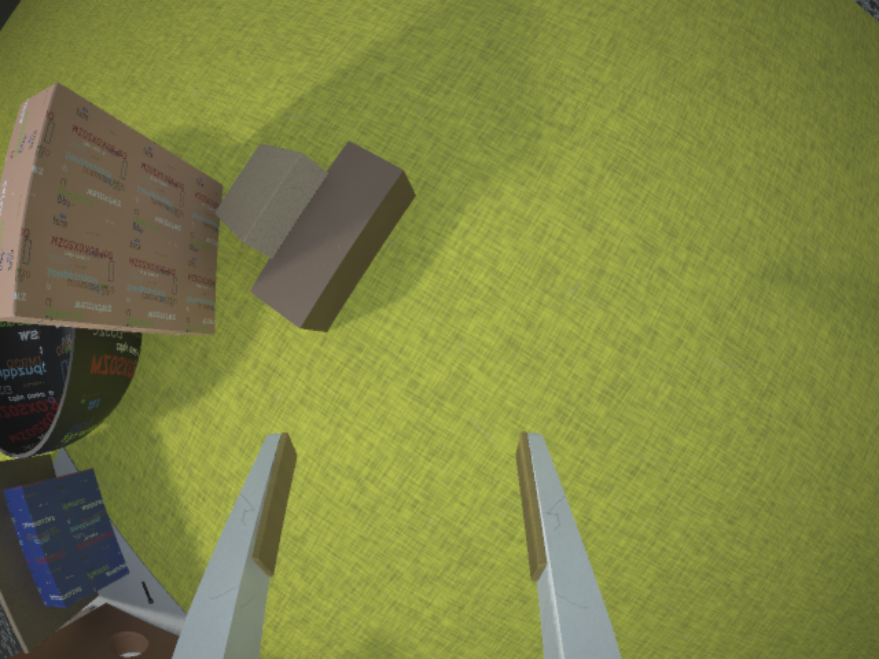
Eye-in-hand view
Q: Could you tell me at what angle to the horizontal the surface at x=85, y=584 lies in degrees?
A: 90
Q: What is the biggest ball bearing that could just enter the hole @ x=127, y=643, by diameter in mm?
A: 34
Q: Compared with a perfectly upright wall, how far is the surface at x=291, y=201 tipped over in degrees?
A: 35
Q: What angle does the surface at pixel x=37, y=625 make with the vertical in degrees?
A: 20
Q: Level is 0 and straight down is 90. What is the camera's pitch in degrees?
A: 83
